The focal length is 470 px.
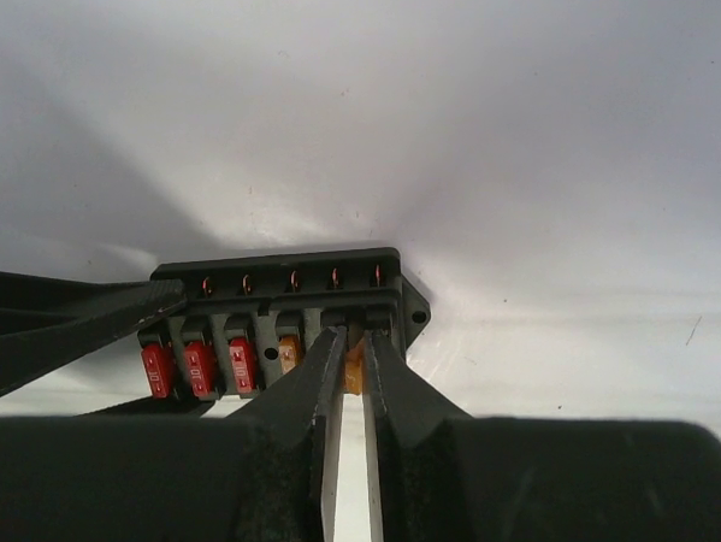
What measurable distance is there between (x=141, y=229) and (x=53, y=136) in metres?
0.04

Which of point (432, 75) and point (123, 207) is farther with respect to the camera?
point (123, 207)

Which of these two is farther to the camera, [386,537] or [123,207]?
[123,207]

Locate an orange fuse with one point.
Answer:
(353, 367)

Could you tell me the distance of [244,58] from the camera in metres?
0.15

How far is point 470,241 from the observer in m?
0.17

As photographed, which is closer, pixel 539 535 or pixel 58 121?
pixel 539 535

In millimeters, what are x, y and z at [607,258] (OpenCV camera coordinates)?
(93, -5, 176)

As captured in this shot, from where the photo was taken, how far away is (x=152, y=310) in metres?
0.15

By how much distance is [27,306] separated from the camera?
0.14 m

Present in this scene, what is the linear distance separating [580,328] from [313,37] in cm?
14.6

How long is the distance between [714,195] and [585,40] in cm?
7.4

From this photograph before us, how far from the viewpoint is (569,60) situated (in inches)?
5.87

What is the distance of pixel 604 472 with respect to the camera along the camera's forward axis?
1.23 inches

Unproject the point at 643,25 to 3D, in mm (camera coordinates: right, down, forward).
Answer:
(87, -75, 144)

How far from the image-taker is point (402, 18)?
0.15 metres

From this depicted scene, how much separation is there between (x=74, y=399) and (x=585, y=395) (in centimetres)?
23.0

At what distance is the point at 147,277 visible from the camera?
187 mm
